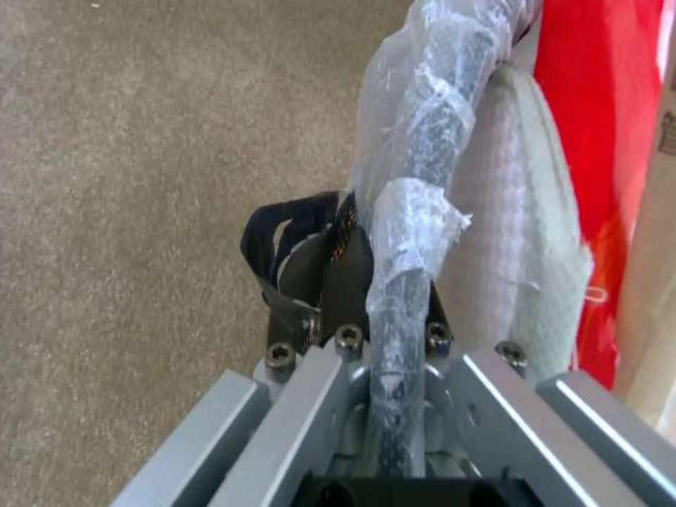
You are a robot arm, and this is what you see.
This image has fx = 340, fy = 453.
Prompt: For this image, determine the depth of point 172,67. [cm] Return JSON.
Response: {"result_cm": 46.6}

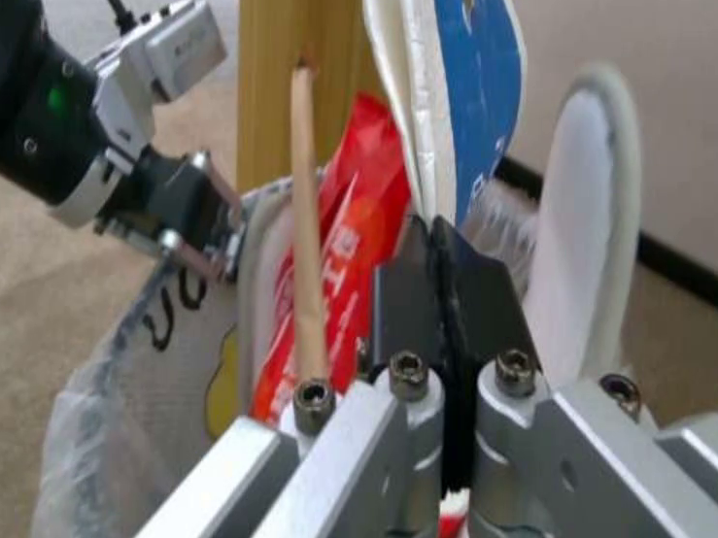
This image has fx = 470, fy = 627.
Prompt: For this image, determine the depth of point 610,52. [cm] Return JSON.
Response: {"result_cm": 99.7}

